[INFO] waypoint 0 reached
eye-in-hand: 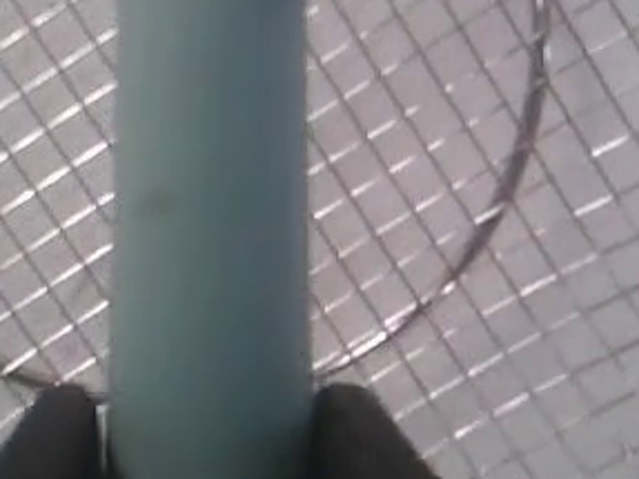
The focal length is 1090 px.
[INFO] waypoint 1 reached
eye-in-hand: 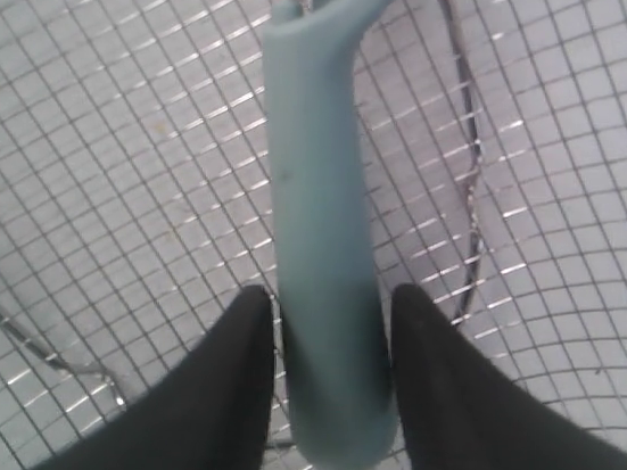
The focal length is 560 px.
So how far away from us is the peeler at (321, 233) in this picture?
10.3 cm
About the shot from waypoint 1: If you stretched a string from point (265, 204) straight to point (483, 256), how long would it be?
5.4 cm
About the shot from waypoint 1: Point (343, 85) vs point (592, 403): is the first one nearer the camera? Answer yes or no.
Yes
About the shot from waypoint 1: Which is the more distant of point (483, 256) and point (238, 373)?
Point (483, 256)
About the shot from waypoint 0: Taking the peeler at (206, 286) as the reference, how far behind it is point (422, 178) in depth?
6.6 cm
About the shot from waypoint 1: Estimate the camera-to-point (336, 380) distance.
10.6 cm
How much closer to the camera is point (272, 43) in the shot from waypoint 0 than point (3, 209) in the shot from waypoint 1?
2.6 cm
